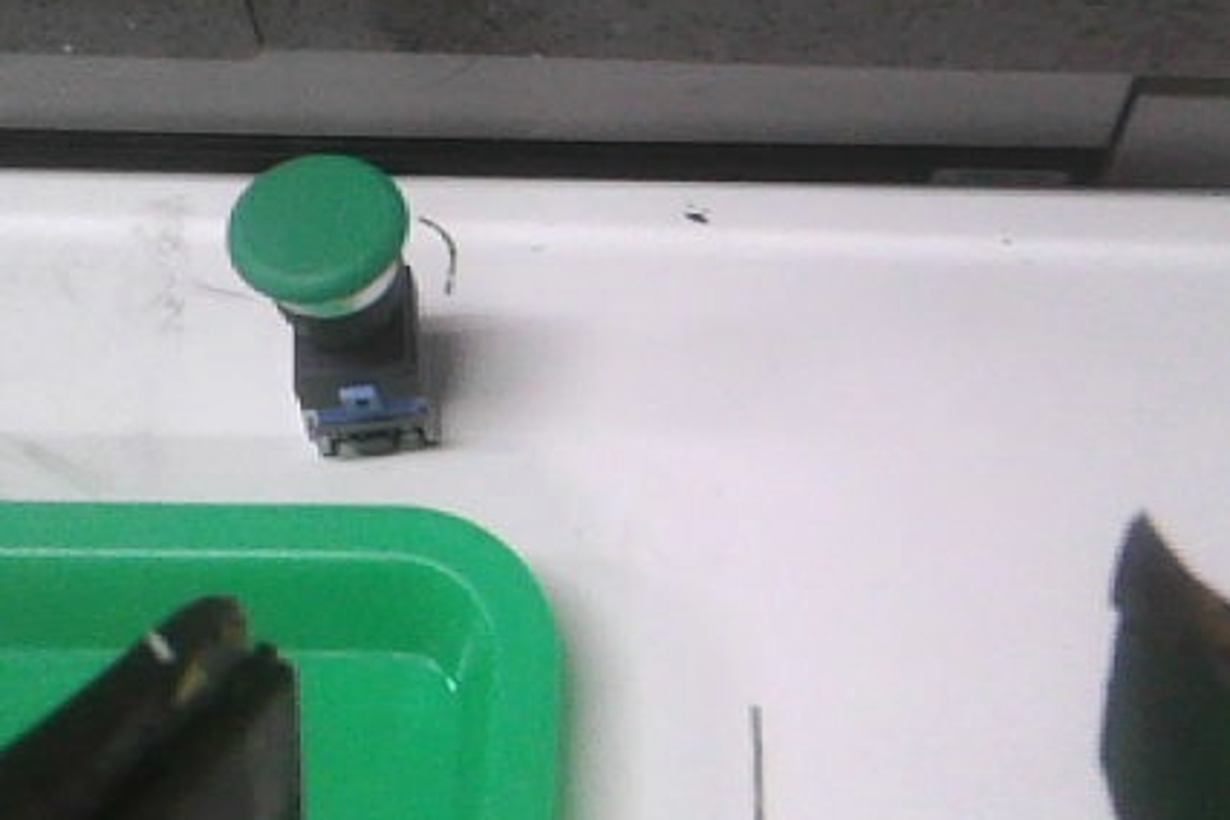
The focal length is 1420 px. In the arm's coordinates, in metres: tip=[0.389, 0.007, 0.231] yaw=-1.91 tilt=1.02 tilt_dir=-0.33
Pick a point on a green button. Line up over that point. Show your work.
Green button: at (319, 226)
Going straight down, the gripper lands: below the image
Error right in the image ≈ -0.078 m
Error up in the image ≈ 0.152 m
Image right, in the arm's axes = (cos(yaw), sin(yaw)) = (cos(-1.91), sin(-1.91)) = (-0.333, -0.943)
Image up, in the arm's axes = (-sin(yaw), cos(yaw)) = (0.943, -0.333)
Move = error right * image right + error up * image up = -0.078 * (-0.333, -0.943) + 0.152 * (0.943, -0.333) = (0.169, 0.023) m
Goal = tip + move = (0.389, 0.007) + (0.169, 0.023) = (0.558, 0.030) m
Distance to move = sqrt(0.169^2 + 0.023^2) = 0.171 m
Lined up before the move (within 0.02 m)? 0.171 >= 0.02, so no
